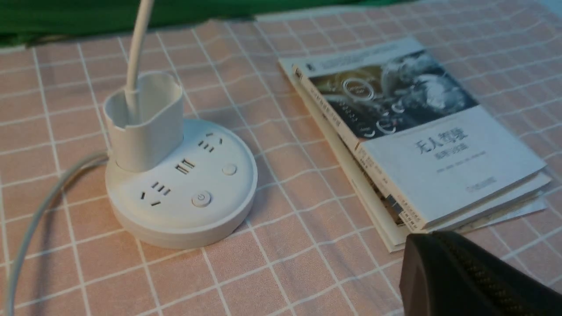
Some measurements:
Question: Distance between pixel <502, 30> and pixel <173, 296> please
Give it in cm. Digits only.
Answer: 68.4

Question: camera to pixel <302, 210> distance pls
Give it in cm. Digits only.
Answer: 38.3

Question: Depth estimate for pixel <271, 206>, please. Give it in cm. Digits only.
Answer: 38.0

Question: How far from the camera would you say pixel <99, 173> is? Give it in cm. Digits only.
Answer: 37.3

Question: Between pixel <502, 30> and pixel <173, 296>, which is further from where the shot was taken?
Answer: pixel <502, 30>

